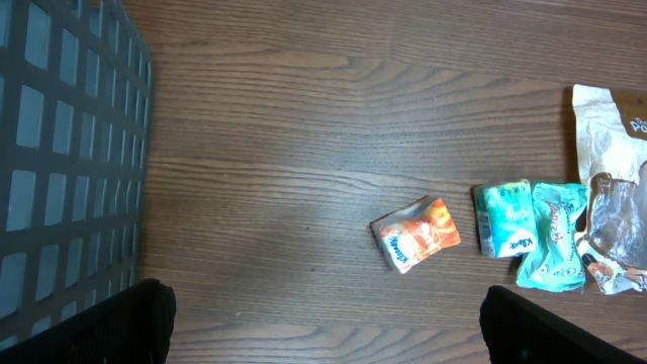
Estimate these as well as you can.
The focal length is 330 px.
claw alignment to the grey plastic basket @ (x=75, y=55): 5 inches left; 2 inches up
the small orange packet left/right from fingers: 3 inches right
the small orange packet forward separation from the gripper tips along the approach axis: 8 inches
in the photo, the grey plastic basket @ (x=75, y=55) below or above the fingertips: above
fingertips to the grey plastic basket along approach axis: 5 inches
